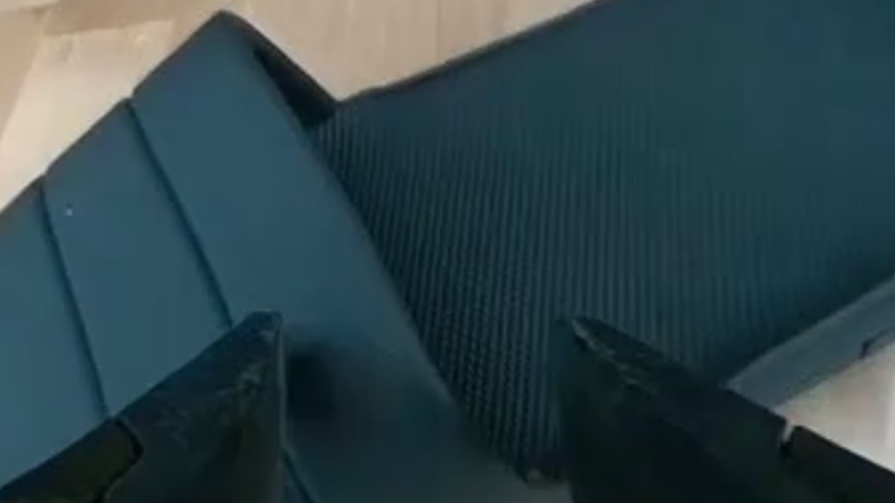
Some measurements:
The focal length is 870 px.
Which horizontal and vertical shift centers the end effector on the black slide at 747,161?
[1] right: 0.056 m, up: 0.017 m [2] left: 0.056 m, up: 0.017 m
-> [1]
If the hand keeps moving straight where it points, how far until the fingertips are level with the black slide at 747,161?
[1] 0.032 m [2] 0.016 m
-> [1]
